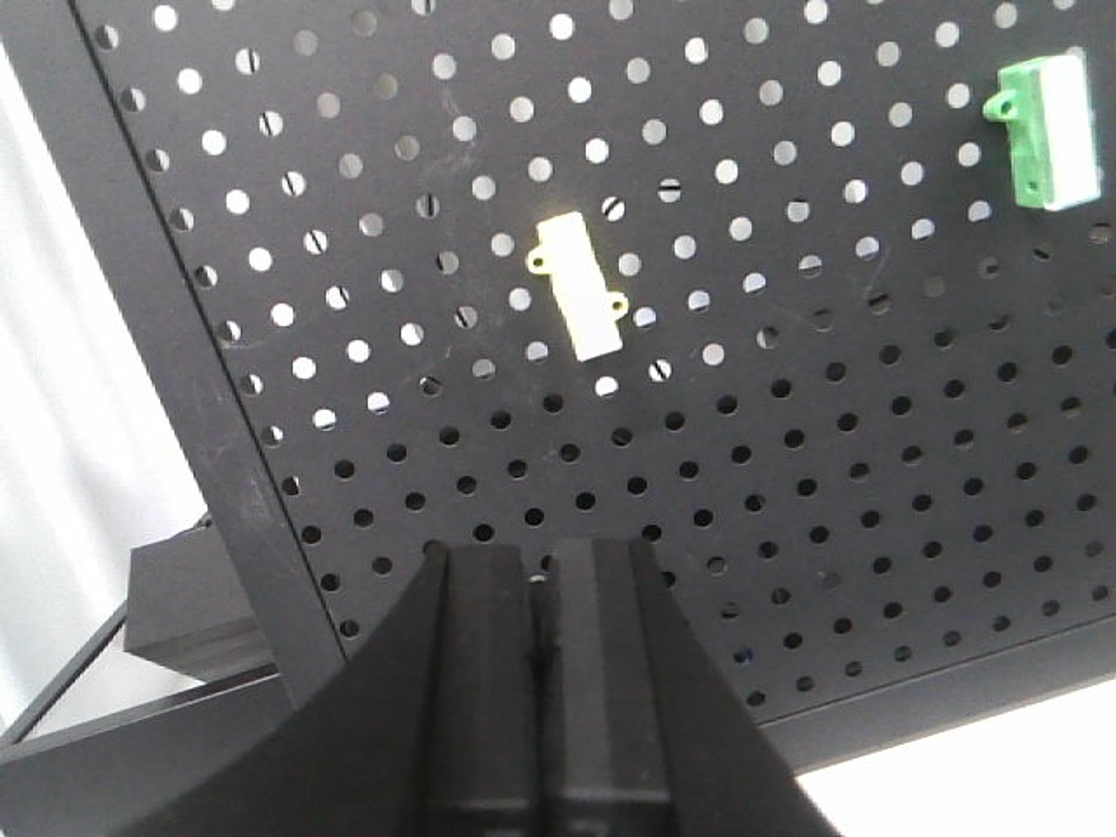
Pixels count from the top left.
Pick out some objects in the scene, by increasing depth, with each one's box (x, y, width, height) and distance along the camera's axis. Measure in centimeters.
1. yellow plastic part: [527, 211, 102, 152], 21.8 cm
2. green plastic part: [983, 58, 72, 151], 21.9 cm
3. black perforated metal panel: [77, 0, 1039, 720], 23.1 cm

